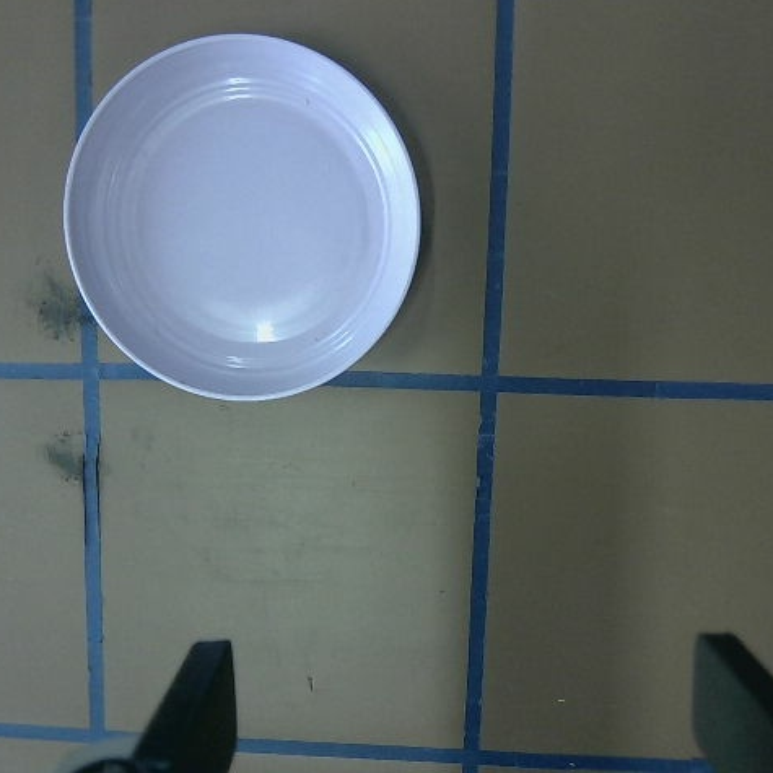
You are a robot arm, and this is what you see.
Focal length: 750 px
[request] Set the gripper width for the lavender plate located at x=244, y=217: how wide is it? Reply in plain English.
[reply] The lavender plate located at x=244, y=217: about 0.198 m.
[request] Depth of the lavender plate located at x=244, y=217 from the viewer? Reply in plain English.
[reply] About 0.435 m from the camera.
